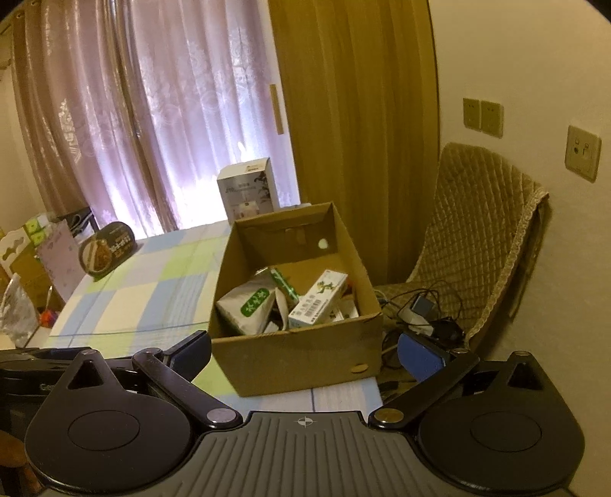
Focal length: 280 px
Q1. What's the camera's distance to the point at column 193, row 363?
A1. 0.100 meters.

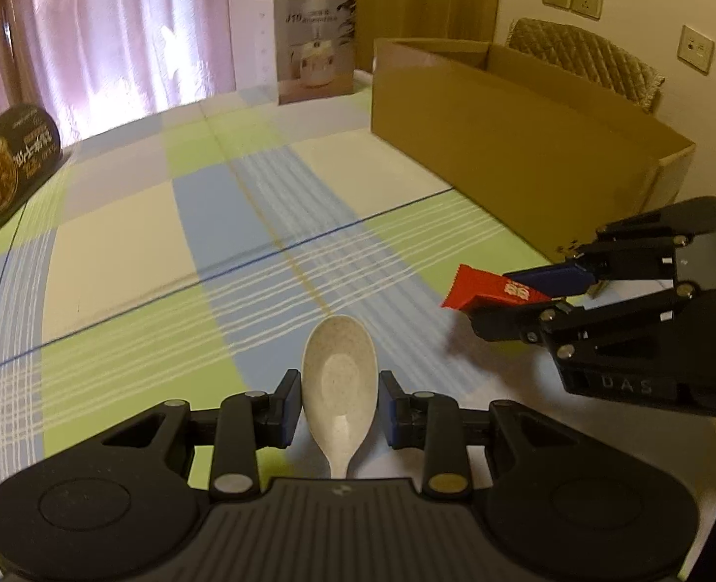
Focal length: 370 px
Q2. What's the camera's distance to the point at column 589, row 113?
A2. 0.355 meters.

